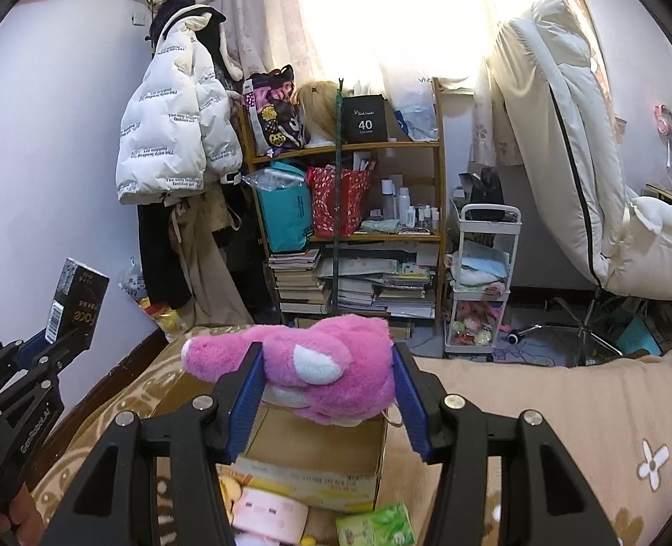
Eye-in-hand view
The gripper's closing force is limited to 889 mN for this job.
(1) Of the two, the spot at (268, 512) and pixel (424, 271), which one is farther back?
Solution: pixel (424, 271)
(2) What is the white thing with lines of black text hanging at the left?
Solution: It is a white puffer jacket.
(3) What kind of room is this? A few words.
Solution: A cluttered bedroom
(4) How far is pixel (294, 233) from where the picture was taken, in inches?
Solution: 38.8
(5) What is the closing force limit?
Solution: 889 mN
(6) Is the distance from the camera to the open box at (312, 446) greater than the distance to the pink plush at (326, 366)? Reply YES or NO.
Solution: YES
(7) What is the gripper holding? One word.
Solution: Plush
